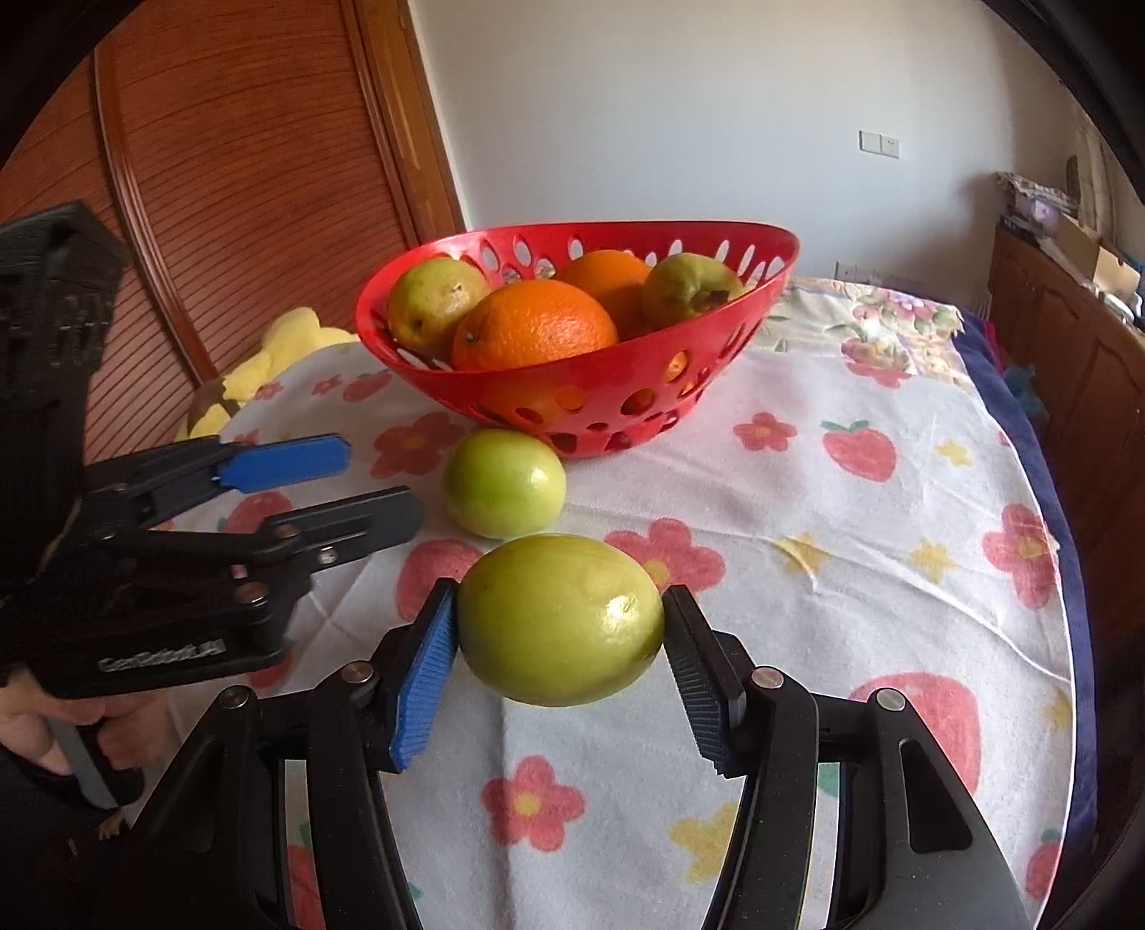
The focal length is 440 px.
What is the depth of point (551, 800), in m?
0.119
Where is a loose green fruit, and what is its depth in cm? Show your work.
Position in the image: (505, 480)
Opposite edges: (443, 475), (565, 496)
Apparent size = √((565 − 443)² + (496 − 475)²) = 124 px
Real size ≈ 5.4 cm
Distance = focal length × real size / apparent size = 440 × 5.4 / 124 = 19.2 cm
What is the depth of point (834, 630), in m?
0.142
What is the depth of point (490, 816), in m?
0.116
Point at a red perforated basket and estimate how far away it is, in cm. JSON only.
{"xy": [609, 401], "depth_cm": 16.8}
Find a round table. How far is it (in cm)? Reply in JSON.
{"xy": [895, 559], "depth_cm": 15.4}
